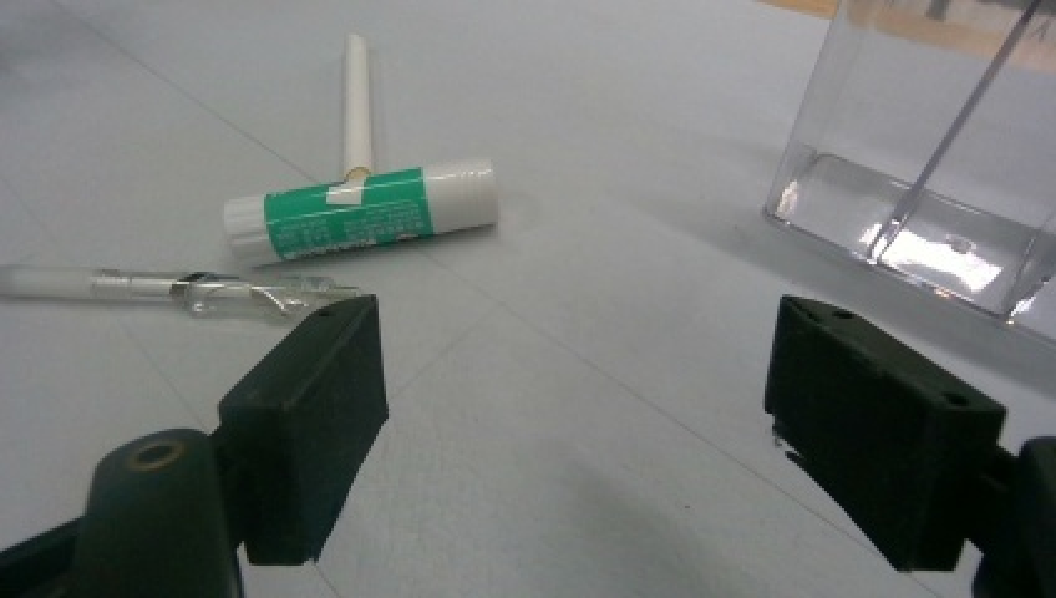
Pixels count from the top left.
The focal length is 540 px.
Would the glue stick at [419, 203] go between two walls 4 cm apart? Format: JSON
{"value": true}
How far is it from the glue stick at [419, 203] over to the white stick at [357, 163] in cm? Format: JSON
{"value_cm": 5.7}
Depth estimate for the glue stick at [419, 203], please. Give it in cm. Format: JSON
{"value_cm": 19.4}
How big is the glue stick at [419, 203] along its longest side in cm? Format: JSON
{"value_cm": 9.4}
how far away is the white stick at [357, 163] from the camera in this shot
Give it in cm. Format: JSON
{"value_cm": 23.2}
